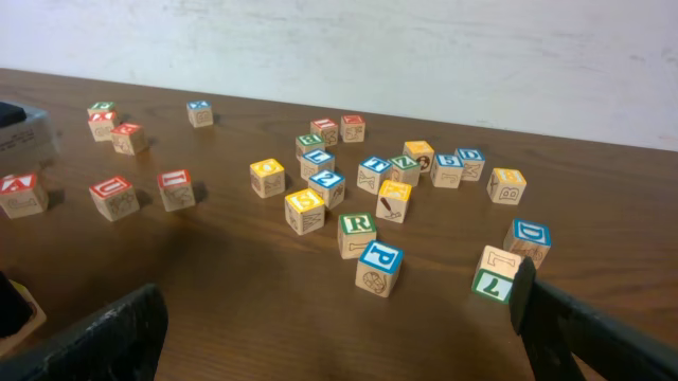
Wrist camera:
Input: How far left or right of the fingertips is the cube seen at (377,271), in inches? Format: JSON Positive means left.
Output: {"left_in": -1.3}
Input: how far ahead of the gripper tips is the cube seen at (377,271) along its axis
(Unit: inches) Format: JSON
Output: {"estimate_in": 5.9}
